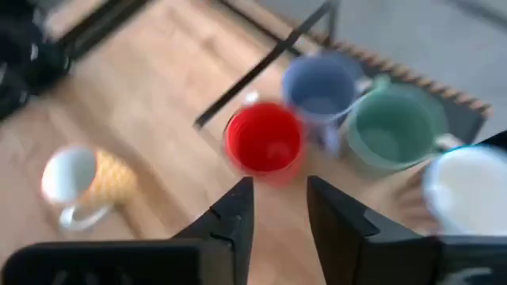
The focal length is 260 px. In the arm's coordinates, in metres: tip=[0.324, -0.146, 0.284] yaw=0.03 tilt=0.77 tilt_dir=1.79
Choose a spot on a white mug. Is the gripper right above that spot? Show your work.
White mug: pixel (468, 190)
Where the gripper would land: (301, 231)
Gap right in the image ≈ 0.152 m
Gap up in the image ≈ 0.023 m
Image right, in the arm's axes = (cos(yaw), sin(yaw)) = (cos(0.03), sin(0.03)) = (1.000, 0.030)
Image up, in the arm's axes = (-sin(yaw), cos(yaw)) = (-0.030, 1.000)
Move = gap right × image right + gap up × image up = 0.152 × (1.000, 0.030) + 0.023 × (-0.030, 1.000) = (0.151, 0.028) m
Target = tip + move = (0.324, -0.146) + (0.151, 0.028) = (0.475, -0.118) m
Distance to move = √(0.151² + 0.028²) = 0.154 m
Lined up (within 0.02 m)? 0.154 ≥ 0.02, so no
